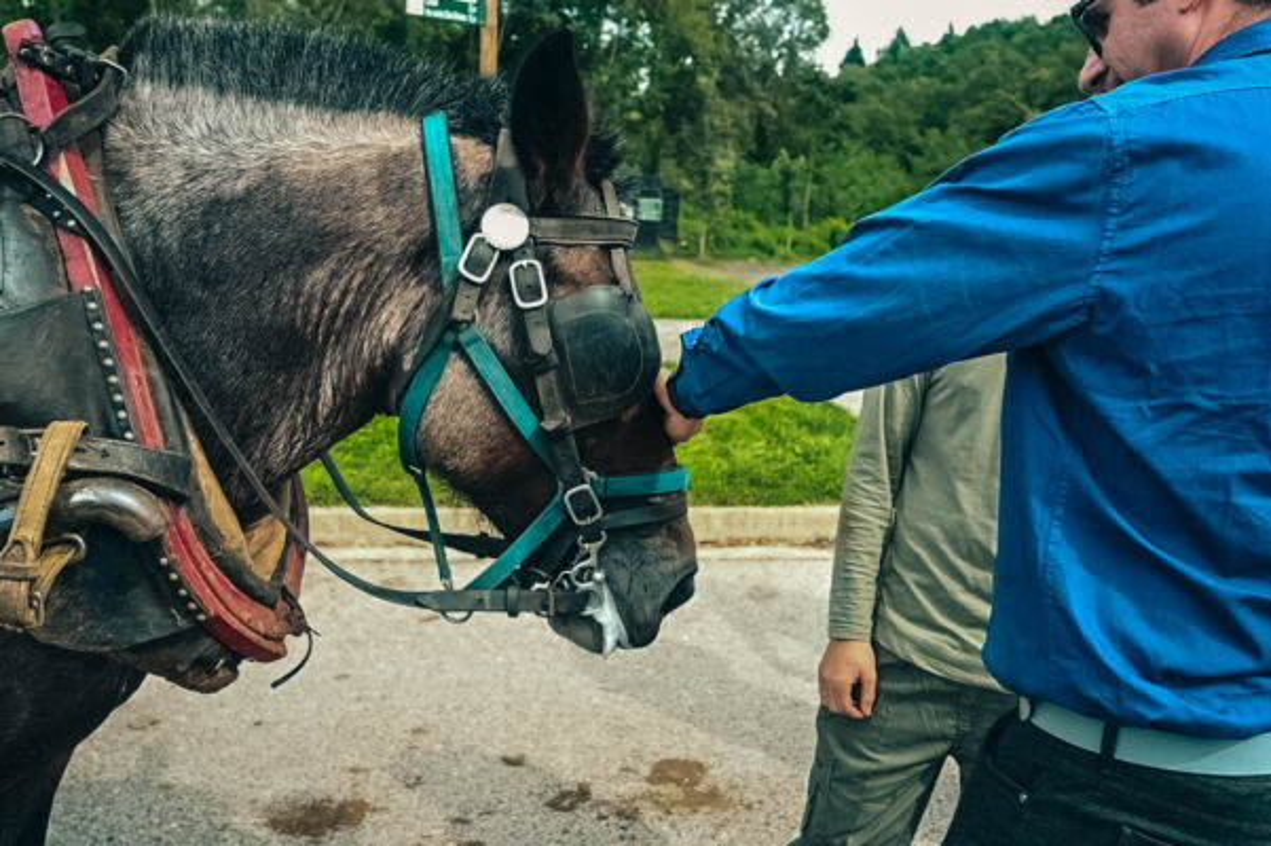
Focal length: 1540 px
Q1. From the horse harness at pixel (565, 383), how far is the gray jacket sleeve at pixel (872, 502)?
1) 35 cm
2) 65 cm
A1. 2)

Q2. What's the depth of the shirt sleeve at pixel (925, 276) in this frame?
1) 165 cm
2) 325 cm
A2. 1)

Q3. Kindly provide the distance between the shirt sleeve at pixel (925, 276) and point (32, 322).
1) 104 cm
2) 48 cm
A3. 1)

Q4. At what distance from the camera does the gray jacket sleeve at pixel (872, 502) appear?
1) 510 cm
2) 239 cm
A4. 2)

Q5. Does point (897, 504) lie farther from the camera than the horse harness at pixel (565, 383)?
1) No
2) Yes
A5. 2)

